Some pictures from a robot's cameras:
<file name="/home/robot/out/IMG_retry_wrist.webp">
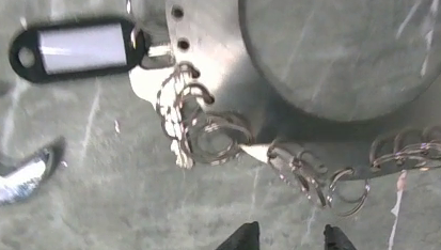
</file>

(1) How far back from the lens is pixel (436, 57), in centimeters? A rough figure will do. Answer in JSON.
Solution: {"answer_cm": 18}
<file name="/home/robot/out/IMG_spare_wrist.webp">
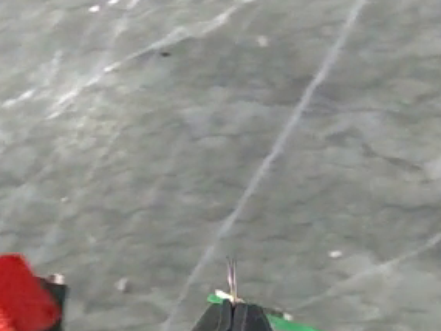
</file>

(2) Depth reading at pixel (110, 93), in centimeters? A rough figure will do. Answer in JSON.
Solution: {"answer_cm": 34}
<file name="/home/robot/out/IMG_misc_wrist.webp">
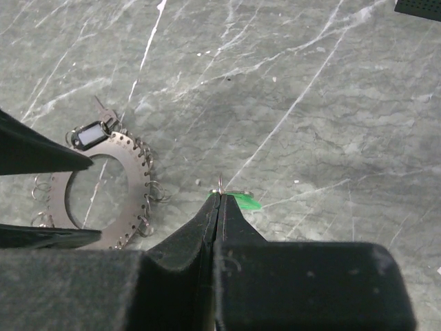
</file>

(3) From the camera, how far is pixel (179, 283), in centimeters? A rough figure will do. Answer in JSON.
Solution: {"answer_cm": 5}
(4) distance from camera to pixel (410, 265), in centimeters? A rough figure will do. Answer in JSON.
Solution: {"answer_cm": 24}
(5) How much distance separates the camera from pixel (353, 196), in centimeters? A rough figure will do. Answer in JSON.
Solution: {"answer_cm": 26}
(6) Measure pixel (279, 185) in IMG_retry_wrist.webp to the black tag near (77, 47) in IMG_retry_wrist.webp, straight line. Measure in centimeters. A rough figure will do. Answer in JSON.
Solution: {"answer_cm": 10}
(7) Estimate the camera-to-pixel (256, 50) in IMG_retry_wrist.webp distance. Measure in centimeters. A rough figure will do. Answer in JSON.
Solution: {"answer_cm": 19}
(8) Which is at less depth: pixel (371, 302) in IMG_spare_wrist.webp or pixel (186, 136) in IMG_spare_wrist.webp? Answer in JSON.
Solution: {"answer": "pixel (371, 302) in IMG_spare_wrist.webp"}
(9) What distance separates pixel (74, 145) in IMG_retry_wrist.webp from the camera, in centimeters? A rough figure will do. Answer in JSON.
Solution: {"answer_cm": 21}
